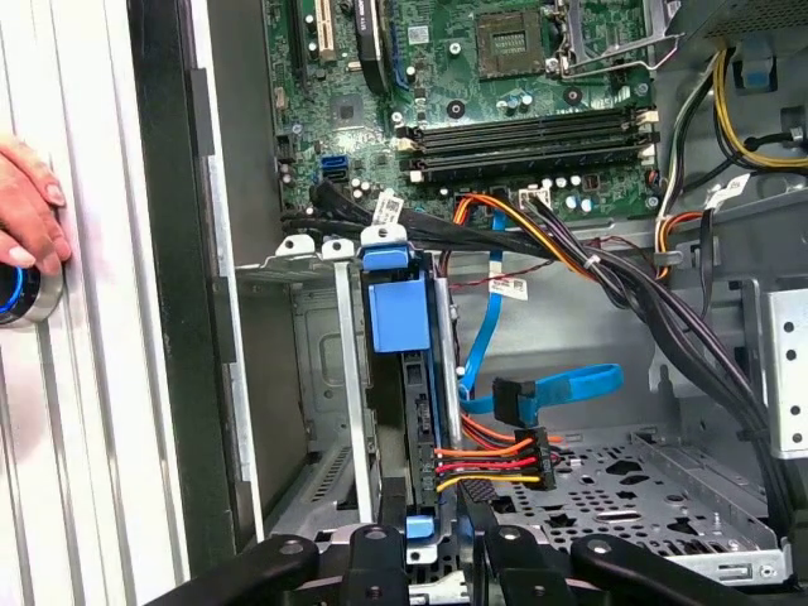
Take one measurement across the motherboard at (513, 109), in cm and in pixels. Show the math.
Real size ≈ 23.9 cm
Endpoints: (274, 109), (652, 109)
Apparent size = 652 - 274 = 378 px
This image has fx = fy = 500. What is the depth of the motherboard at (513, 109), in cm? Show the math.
Distance = focal length × real size / apparent size = 500 × 23.9 / 378 = 31.6 cm
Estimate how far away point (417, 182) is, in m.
0.327
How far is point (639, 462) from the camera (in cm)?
30.0
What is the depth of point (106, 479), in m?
0.368
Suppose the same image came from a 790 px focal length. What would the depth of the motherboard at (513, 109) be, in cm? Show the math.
Distance = focal length × real size / apparent size = 790 × 23.9 / 378 = 49.9 cm
